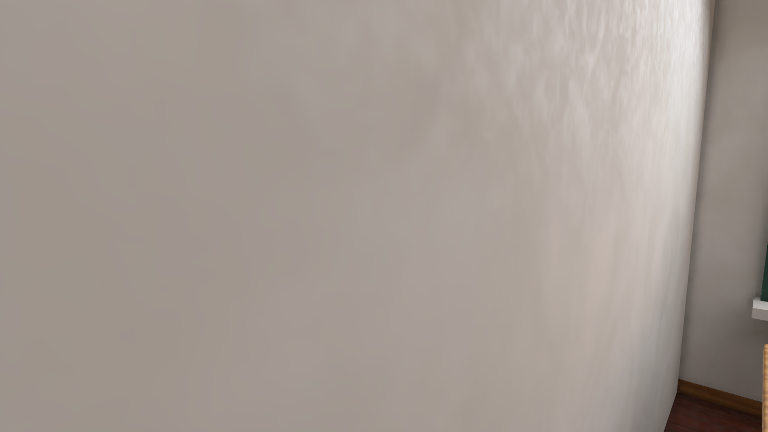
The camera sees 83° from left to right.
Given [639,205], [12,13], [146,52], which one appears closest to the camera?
[12,13]

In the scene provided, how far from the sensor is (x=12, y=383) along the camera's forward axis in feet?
0.618

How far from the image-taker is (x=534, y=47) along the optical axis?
0.564 m

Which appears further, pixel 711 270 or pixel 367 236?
pixel 711 270

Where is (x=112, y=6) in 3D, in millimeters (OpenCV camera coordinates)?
(-128, -98, 204)

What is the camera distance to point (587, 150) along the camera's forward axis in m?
0.775

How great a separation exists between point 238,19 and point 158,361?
19.8 cm

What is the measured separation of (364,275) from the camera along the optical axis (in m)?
0.355

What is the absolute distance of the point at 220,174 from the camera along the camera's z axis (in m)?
0.252

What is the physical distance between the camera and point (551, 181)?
25.79 inches

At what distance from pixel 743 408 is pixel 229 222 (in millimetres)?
2933

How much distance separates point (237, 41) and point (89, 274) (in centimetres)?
14.8

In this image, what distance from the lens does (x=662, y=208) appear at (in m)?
1.458

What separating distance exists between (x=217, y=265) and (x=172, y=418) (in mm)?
88

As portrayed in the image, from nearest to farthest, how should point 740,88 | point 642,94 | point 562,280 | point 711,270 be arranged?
point 562,280
point 642,94
point 740,88
point 711,270

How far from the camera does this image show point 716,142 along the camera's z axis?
2.136 meters

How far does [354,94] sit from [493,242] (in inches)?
11.09

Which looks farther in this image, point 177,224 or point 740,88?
point 740,88

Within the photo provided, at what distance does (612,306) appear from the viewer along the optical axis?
3.401 ft

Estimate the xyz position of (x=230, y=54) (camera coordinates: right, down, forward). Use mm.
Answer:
(-89, -93, 250)

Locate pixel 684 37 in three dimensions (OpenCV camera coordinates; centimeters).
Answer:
(102.3, -60.7, 147.4)

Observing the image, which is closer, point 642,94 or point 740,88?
point 642,94

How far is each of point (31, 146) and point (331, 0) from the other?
203 millimetres
